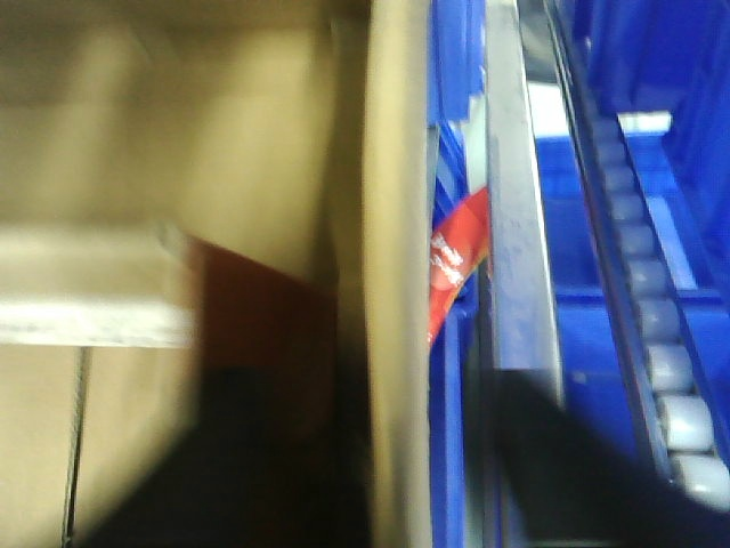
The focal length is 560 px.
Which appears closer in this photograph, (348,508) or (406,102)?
(406,102)

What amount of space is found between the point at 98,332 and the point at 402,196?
114 mm

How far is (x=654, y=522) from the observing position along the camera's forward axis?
64 millimetres

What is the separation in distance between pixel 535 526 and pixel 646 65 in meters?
0.47

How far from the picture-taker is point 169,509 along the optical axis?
0.232ft

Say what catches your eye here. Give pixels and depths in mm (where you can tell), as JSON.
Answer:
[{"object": "roller track", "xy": [662, 344], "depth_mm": 362}, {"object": "box wall", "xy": [394, 228], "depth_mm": 87}, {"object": "red packet", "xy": [456, 263]}, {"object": "steel rail", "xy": [519, 228], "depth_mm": 379}]

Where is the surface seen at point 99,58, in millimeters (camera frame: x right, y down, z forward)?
(-157, -117, 333)

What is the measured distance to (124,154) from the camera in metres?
0.31

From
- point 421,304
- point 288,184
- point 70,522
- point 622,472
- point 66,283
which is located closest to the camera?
point 622,472

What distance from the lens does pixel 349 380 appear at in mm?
155

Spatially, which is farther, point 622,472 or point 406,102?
point 406,102

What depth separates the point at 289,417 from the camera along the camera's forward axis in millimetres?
128

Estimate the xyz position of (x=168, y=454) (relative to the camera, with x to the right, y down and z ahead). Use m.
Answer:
(-0.028, 0.028, 0.079)

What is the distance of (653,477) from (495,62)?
47.5 centimetres

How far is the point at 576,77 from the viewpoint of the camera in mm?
520

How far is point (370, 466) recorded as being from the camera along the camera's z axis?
0.15 meters

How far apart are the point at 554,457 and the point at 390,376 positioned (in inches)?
1.01

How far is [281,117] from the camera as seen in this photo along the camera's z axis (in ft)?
1.01
